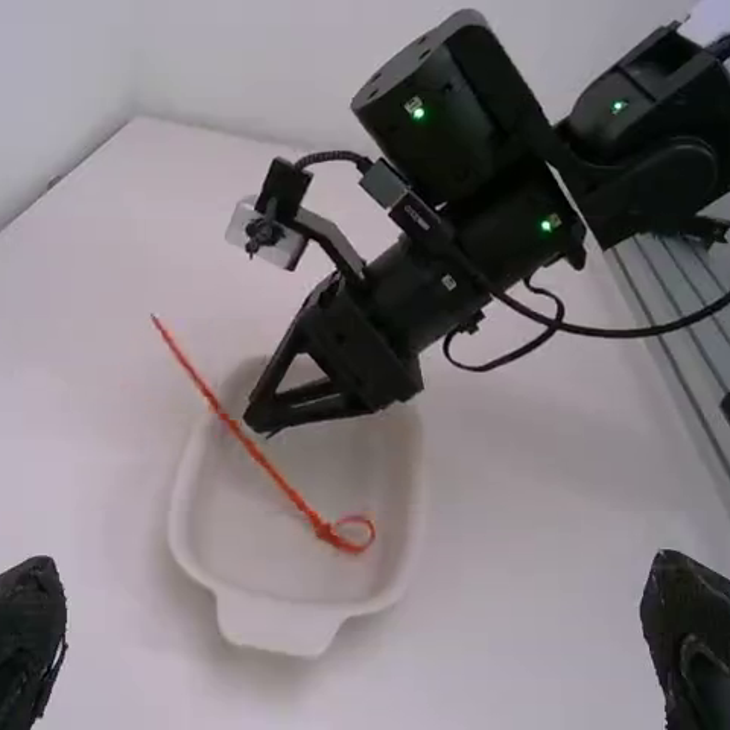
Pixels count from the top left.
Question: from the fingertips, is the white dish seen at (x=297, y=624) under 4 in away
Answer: no

